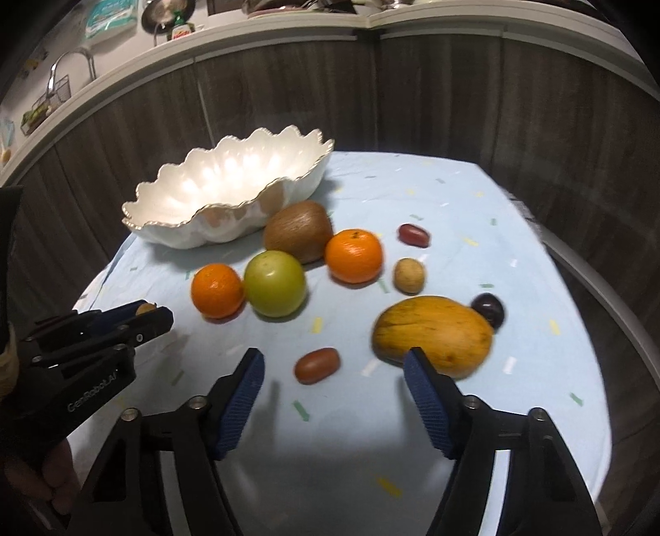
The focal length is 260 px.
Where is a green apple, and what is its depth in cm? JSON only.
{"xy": [273, 280], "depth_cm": 16.8}
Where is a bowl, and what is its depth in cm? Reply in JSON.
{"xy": [223, 192], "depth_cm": 35.7}
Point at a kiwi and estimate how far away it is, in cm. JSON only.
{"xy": [299, 231], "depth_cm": 20.0}
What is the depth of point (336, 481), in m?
0.106
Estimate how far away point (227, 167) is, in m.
0.374
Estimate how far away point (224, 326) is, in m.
0.188
